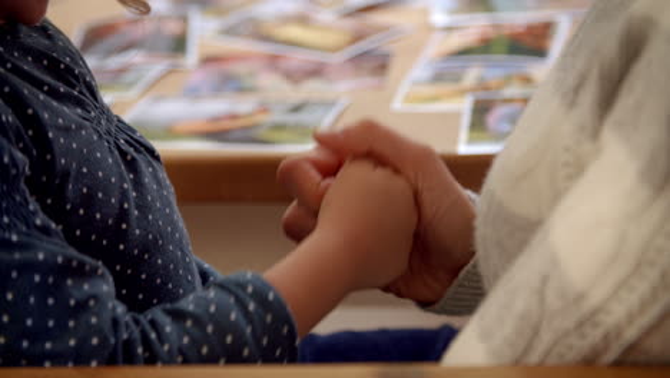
How long would the printed card near (232, 122) be if I held it up to a ruler in cm? Answer in JSON. Answer: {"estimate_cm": 14.5}
